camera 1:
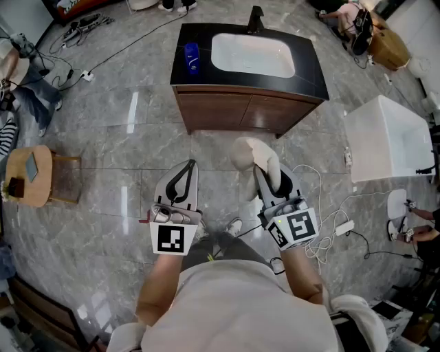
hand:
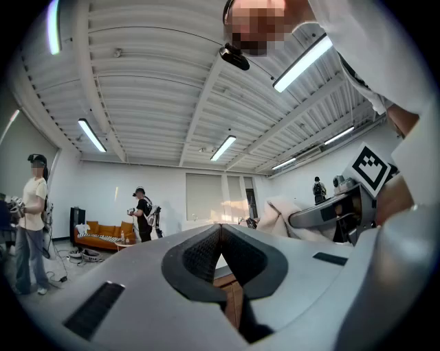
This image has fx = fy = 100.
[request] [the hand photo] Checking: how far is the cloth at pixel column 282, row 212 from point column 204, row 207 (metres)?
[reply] 3.97m
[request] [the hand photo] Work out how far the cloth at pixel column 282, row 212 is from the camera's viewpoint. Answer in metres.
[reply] 0.16m
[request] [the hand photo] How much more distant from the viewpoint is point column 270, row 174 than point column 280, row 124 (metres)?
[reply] 3.25m
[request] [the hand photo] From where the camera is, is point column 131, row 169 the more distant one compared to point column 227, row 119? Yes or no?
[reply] yes
